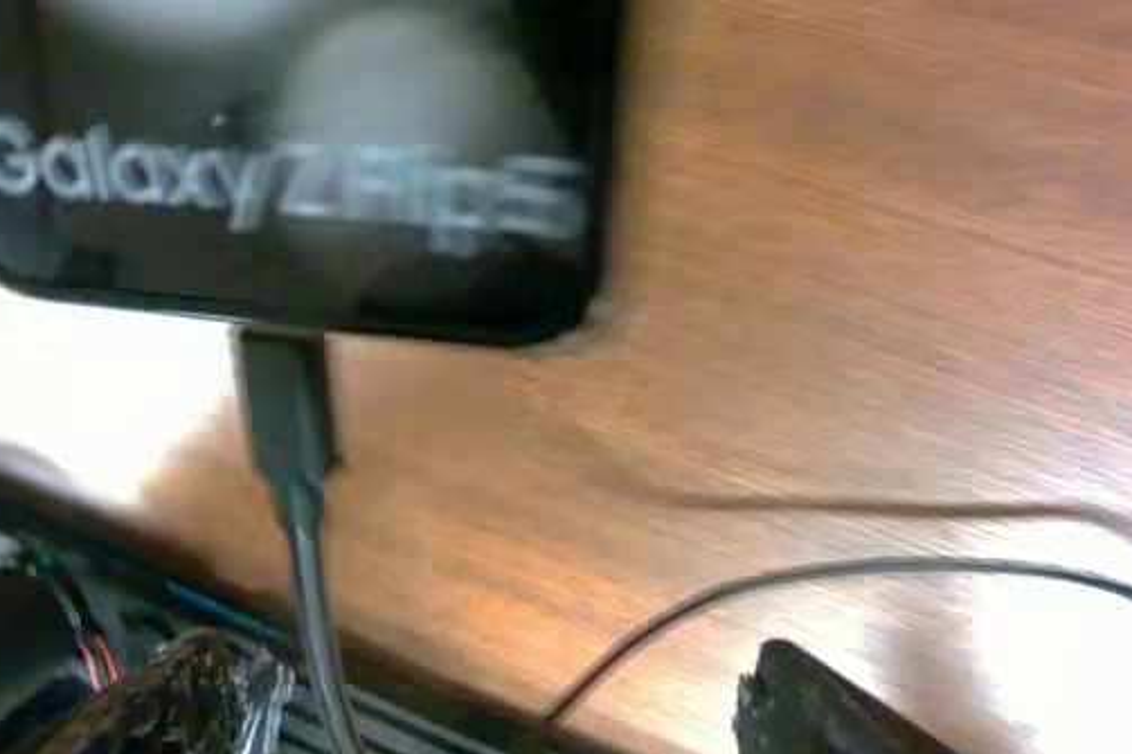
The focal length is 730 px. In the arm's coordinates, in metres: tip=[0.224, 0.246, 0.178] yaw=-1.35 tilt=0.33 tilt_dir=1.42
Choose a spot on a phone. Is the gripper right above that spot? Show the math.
Phone: pixel (271, 156)
Where the gripper would land: (656, 348)
Error right in the image ≈ -0.017 m
Error up in the image ≈ 0.063 m
Image right, in the arm's axes = (cos(yaw), sin(yaw)) = (cos(-1.35), sin(-1.35)) = (0.219, -0.976)
Image up, in the arm's axes = (-sin(yaw), cos(yaw)) = (0.976, 0.219)
Move = error right · image right + error up · image up = -0.017 · (0.219, -0.976) + 0.063 · (0.976, 0.219) = (0.058, 0.030) m
Goal = tip + move = (0.224, 0.246) + (0.058, 0.030) = (0.282, 0.276) m
Distance to move = √(0.058² + 0.030²) = 0.065 m
Lined up (within 0.02 m)? 0.065 ≥ 0.02, so no
